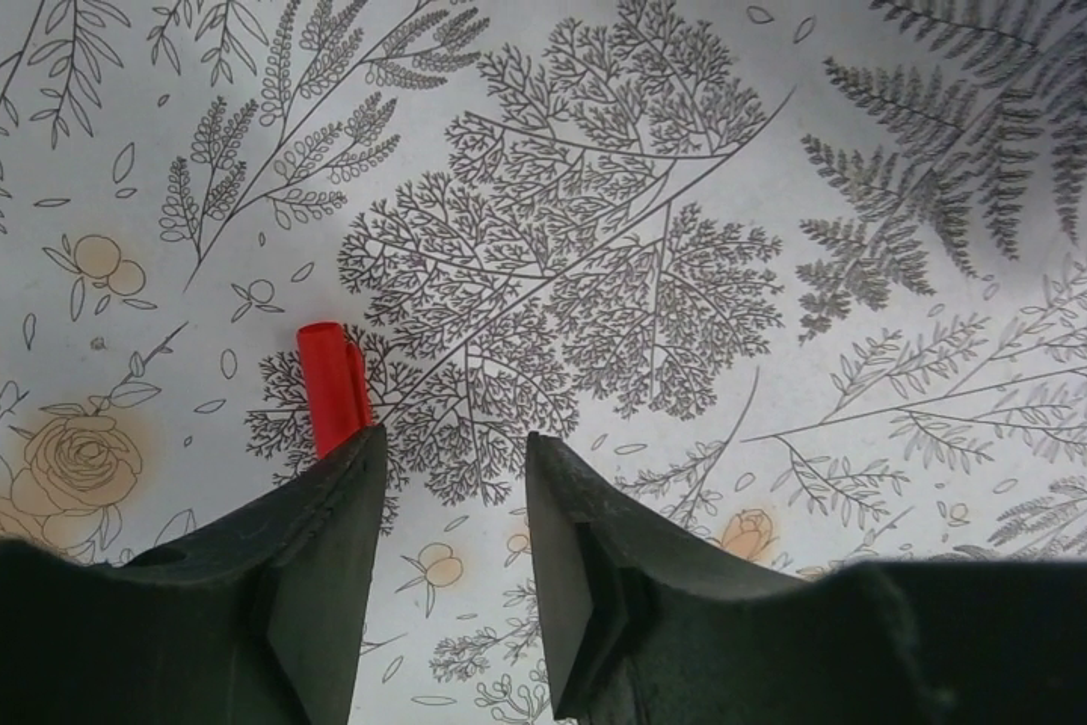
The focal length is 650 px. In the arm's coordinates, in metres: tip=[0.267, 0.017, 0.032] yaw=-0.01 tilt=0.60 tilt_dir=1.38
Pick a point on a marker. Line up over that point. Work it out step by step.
Marker: at (331, 355)
Spot straight below the gripper: (441, 417)
Offset right in the image ~ -0.026 m
Offset up in the image ~ 0.020 m
Image right, in the arm's axes = (cos(yaw), sin(yaw)) = (cos(-0.01), sin(-0.01)) = (1.000, -0.010)
Image up, in the arm's axes = (-sin(yaw), cos(yaw)) = (0.010, 1.000)
Move = offset right * image right + offset up * image up = -0.026 * (1.000, -0.010) + 0.020 * (0.010, 1.000) = (-0.026, 0.020) m
New position = tip + move = (0.267, 0.017) + (-0.026, 0.020) = (0.241, 0.037) m
Length of the move = sqrt((-0.026)**2 + 0.020**2) = 0.033 m
Lined up already (within 0.02 m)? 0.033 >= 0.02, so no
